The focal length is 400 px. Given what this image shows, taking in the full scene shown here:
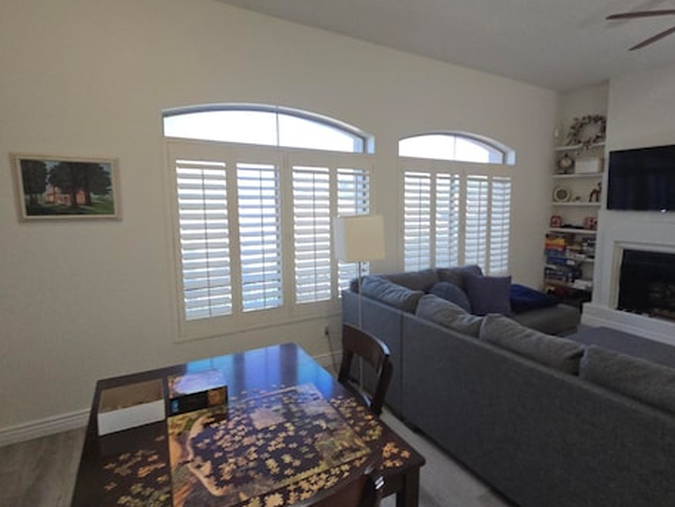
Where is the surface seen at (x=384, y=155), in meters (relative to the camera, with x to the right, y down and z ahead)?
(0.49, -0.96, 3.93)

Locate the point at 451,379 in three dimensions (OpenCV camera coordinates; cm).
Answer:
(66, 72, 221)

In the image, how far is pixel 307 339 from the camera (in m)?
3.71

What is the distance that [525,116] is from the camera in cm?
482

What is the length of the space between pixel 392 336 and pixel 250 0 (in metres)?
2.68

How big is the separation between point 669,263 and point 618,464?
3746mm

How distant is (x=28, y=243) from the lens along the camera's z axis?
278 cm

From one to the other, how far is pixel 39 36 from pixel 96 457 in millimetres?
2598

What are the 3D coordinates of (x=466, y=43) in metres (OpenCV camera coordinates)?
(1.21, -1.94, 3.63)

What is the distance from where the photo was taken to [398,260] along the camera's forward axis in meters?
4.16

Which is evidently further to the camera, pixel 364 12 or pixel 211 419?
pixel 364 12

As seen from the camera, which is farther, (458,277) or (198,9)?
(458,277)

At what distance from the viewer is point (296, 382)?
1.81m

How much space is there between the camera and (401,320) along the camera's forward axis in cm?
267

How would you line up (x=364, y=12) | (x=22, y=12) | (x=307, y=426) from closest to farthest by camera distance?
1. (x=307, y=426)
2. (x=22, y=12)
3. (x=364, y=12)

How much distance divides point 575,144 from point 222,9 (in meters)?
4.37

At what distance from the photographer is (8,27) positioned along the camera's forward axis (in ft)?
8.70

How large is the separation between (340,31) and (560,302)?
3.82m

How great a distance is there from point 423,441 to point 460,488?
1.48ft

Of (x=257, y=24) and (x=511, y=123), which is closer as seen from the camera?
(x=257, y=24)

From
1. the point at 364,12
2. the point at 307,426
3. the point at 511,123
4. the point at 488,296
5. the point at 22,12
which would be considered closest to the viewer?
the point at 307,426

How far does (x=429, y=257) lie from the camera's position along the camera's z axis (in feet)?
14.2

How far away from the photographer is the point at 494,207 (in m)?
4.74
